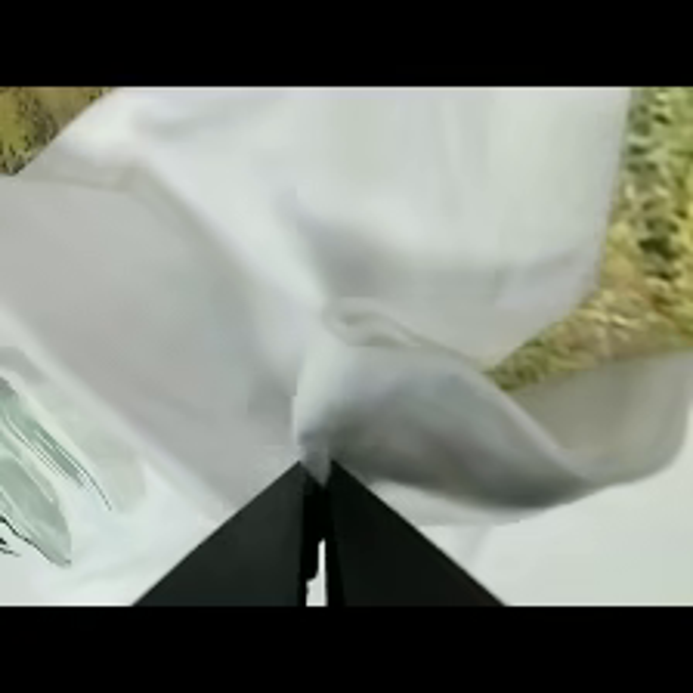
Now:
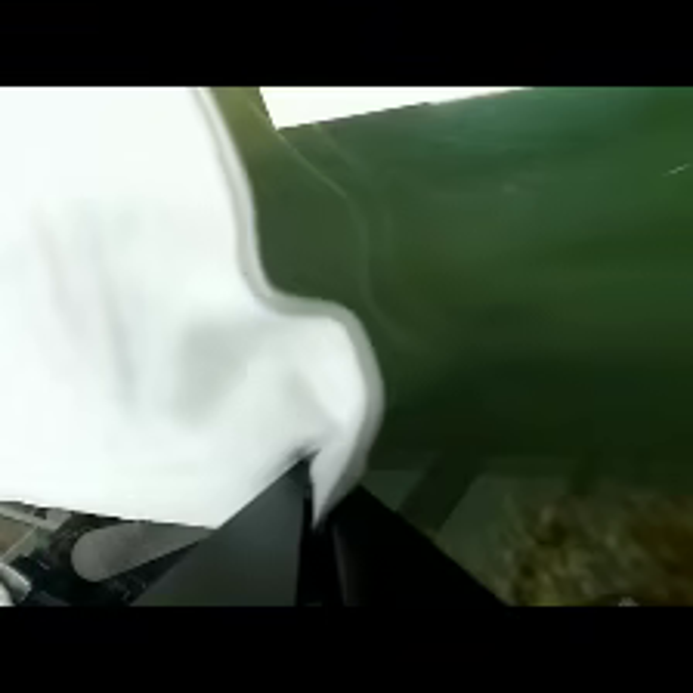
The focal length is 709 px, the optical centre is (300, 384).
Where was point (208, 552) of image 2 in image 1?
on the gripper
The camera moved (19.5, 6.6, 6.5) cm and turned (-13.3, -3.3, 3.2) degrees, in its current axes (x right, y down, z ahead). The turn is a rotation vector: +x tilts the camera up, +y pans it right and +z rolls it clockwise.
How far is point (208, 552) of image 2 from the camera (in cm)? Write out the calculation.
Same point in image 1: it moves with the camera, so can't triangulate
Estimated depth ≈ 14.7 cm
